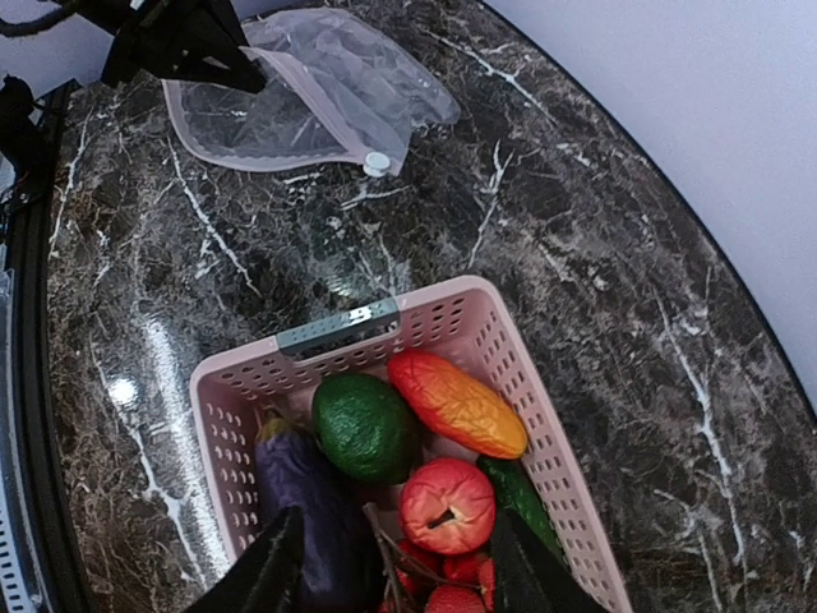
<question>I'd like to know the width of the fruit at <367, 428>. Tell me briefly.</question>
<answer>Just about 7 cm.</answer>
